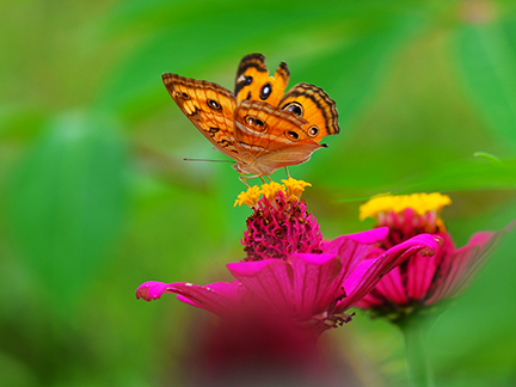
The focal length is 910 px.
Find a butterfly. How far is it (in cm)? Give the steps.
Location: (257, 116)
Opposite edges: (167, 91), (337, 133)
Size in pixels = sqrt((337 - 167)^2 + (133 - 91)^2) = 175 px
Actual size: about 5.0 cm
Depth = focal length * actual size / size in pixels = 910 * 5.0 / 175 = 26.0 cm
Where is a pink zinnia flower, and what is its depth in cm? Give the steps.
Location: (294, 265)
Opposite edges: (139, 287), (437, 246)
Size in pixels = sqrt((437 - 139)^2 + (287 - 246)^2) = 301 px
Actual size: about 6.3 cm
Depth = focal length * actual size / size in pixels = 910 * 6.3 / 301 = 19.0 cm
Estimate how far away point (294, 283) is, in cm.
18.8
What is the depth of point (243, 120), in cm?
25.6
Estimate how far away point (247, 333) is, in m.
0.14
